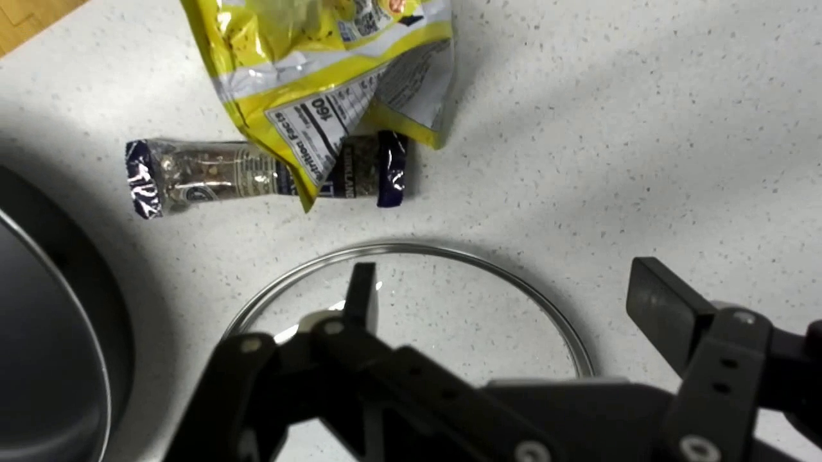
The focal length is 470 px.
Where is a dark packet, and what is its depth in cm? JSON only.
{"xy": [187, 174], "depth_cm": 27.0}
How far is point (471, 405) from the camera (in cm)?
8.0
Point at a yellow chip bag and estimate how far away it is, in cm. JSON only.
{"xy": [321, 65], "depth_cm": 19.1}
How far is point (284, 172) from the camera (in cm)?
26.7
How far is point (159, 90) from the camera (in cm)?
27.6
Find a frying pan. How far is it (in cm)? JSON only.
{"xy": [67, 341], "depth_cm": 31.8}
